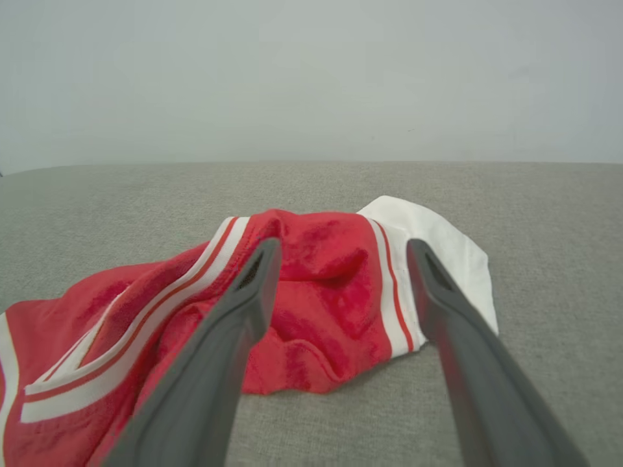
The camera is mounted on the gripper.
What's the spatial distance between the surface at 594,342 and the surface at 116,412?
About 26.6 cm.
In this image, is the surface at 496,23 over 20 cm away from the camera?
Yep.
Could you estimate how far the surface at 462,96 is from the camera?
About 45.6 cm.
